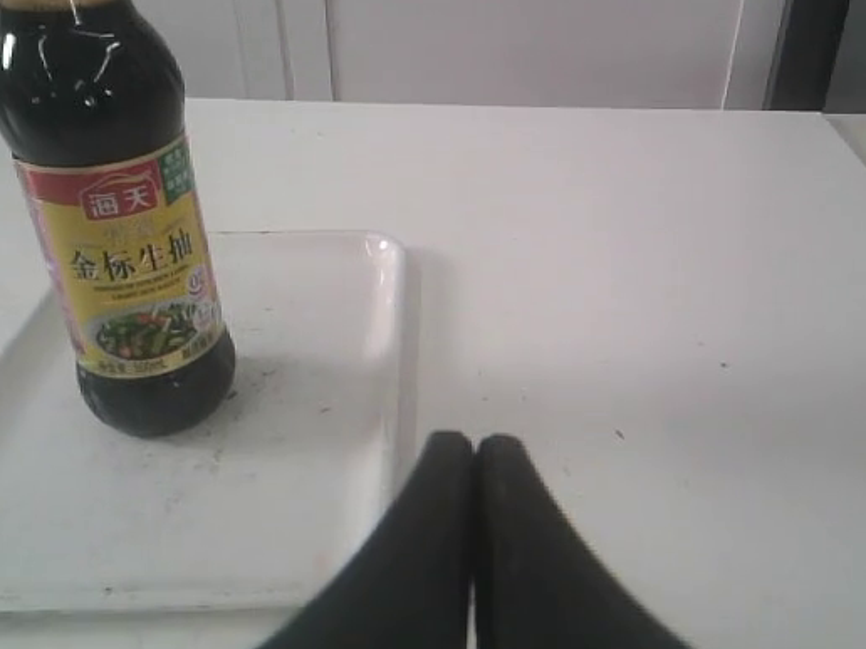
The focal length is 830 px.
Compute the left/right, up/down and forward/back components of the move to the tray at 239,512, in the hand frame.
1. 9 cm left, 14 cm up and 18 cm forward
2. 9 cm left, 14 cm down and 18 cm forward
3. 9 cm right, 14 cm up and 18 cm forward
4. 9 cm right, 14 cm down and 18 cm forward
2
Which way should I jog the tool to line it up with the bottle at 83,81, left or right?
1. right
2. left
2
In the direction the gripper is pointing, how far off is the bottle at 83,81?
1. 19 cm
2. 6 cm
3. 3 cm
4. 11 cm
1
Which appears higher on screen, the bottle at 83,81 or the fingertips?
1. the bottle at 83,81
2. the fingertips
1
